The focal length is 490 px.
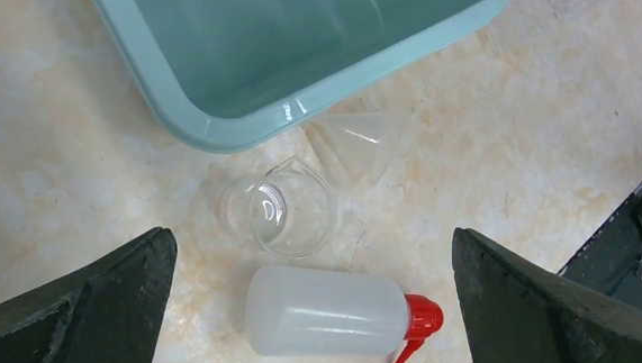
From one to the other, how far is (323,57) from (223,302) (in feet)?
0.646

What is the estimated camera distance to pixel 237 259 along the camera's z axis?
34.5 cm

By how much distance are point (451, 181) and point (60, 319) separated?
0.386m

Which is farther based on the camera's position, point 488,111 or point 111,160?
point 488,111

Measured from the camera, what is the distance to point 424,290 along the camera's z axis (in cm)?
41.5

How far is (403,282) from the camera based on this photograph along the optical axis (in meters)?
0.406

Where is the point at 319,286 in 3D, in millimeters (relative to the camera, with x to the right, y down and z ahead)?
(-1, 69, 323)

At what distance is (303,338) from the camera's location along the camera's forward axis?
31.0 centimetres

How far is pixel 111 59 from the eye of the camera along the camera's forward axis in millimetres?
314

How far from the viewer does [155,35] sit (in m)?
0.324

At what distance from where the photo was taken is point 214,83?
340 mm

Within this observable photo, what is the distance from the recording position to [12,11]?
29.0 centimetres

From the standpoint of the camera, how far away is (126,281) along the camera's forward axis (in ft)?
0.362

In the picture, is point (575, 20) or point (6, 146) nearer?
point (6, 146)

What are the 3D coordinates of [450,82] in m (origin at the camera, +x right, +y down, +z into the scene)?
(0.116, -0.089, 0.438)

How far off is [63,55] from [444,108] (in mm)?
304

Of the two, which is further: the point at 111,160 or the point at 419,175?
the point at 419,175

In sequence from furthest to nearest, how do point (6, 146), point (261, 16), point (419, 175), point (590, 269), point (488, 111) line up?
point (590, 269) > point (488, 111) > point (419, 175) > point (261, 16) > point (6, 146)

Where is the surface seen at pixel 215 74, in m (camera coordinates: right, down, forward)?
(-0.075, -0.075, 0.341)

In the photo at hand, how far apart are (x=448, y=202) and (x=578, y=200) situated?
17.1 cm

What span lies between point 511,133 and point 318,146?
8.10 inches

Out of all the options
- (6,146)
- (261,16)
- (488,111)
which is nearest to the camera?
(6,146)

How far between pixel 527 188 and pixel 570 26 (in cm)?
18.6
